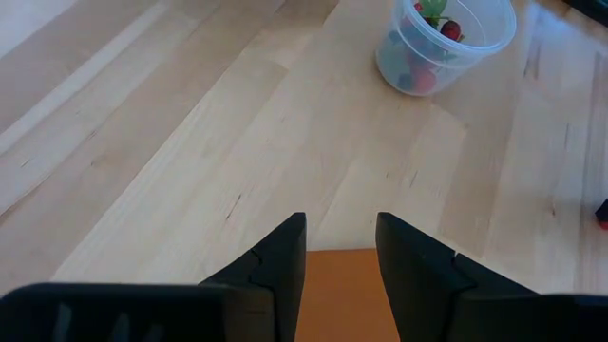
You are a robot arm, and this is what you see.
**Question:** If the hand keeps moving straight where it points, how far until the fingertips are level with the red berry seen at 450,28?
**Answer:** 22.3 cm

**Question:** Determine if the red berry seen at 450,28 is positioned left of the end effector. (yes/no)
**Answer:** no

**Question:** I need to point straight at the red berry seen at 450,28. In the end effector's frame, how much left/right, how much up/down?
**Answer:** 12.6 cm right, then 8.6 cm up

